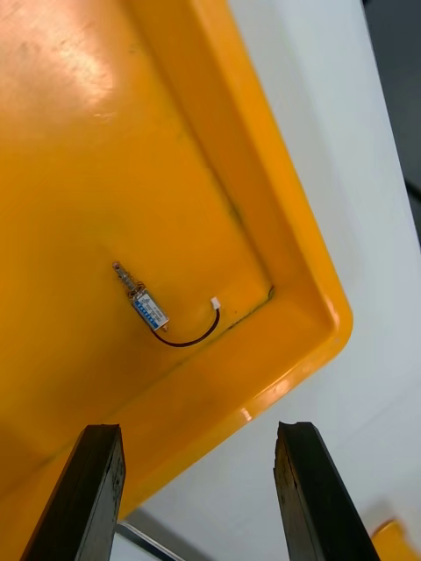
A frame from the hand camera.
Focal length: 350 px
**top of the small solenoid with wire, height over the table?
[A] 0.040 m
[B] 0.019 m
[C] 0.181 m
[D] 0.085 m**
B

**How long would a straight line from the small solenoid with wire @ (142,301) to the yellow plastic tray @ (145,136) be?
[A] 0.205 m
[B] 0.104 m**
B

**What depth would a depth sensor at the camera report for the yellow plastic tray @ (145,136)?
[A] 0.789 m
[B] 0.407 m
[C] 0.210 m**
C

